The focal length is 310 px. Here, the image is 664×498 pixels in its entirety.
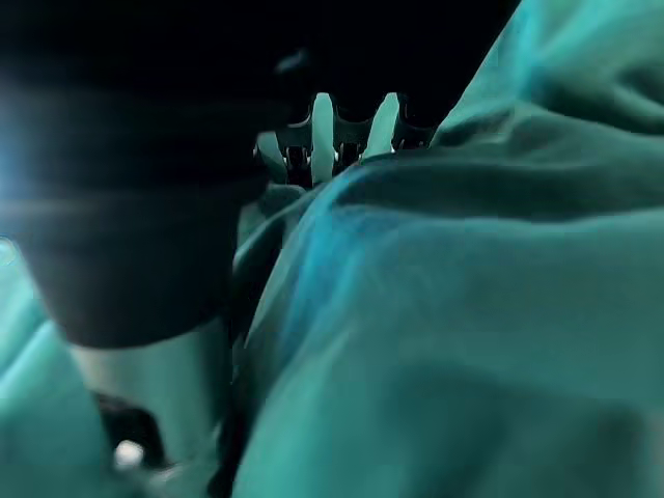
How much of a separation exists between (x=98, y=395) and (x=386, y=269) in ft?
0.226

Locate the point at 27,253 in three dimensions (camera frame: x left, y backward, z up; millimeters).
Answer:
(50, -52, 1)

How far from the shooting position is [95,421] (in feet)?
0.303

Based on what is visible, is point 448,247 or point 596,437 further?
point 448,247

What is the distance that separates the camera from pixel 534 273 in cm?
6.6

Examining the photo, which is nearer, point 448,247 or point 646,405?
point 646,405

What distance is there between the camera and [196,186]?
0.052m

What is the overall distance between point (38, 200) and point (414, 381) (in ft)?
0.225

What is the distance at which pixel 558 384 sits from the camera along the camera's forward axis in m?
0.053

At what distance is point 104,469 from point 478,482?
9.4cm

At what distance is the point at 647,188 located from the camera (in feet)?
0.259

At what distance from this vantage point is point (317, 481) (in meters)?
0.054

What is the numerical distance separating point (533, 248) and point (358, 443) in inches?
2.16

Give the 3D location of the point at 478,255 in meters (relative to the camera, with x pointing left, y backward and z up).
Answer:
(-0.035, -0.070, 0.001)

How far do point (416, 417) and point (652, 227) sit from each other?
2.58 inches

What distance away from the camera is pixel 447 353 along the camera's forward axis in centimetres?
6.0

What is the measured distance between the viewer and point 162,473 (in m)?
0.071

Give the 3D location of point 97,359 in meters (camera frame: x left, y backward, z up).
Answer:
(0.045, -0.063, -0.020)

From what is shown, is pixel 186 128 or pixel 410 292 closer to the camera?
pixel 186 128

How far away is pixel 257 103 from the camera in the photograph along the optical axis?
2.07 inches

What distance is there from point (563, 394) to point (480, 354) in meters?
0.013
